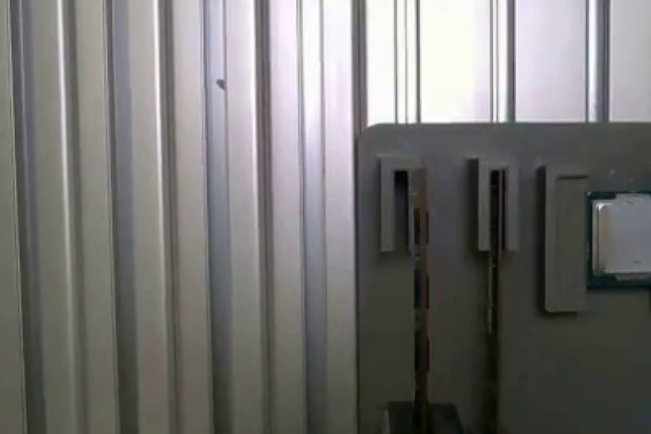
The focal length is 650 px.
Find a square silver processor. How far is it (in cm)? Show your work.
Location: (635, 225)
Edges: (633, 194), (633, 278)
Size in the image = 278 - 194 = 84 px
Real size: about 3.3 cm
Depth = focal length * real size / size in the image = 650 * 3.3 / 84 = 25.5 cm
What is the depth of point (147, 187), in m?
0.265
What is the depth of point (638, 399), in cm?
26.4
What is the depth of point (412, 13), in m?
0.263
